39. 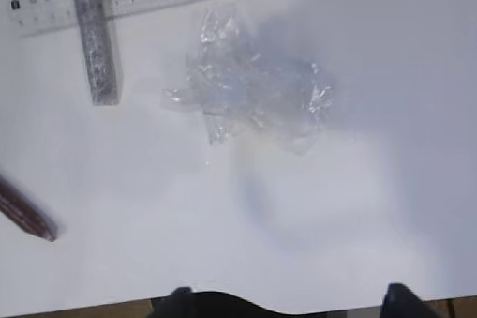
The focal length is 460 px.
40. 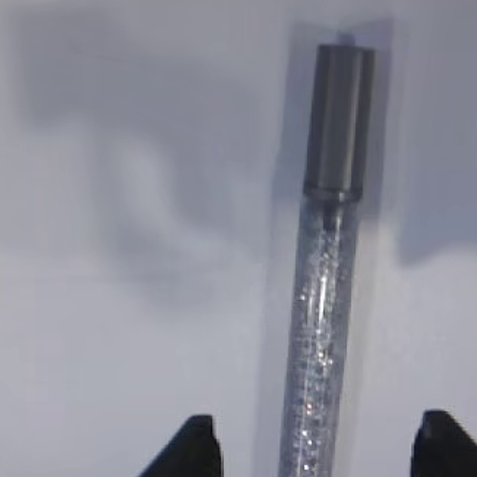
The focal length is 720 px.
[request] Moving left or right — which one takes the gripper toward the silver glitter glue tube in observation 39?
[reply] left
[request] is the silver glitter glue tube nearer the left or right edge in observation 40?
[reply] right
